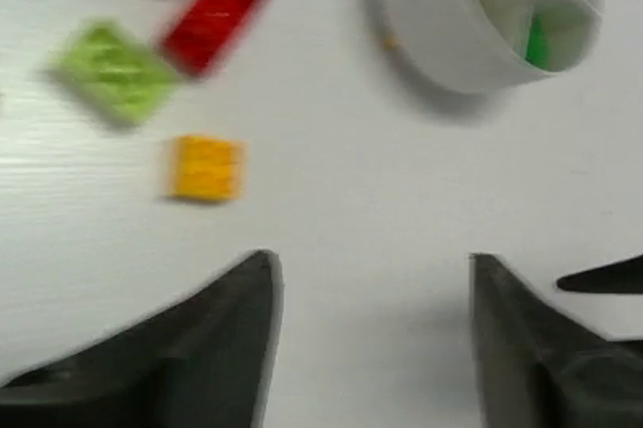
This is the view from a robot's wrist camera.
The TCP must translate sideways to align with the glossy oblong green brick at (113, 69), by 13.3 centimetres left.
In the pointing direction, the distance still to close between the jaws and the glossy oblong green brick at (113, 69) is 15.8 centimetres.
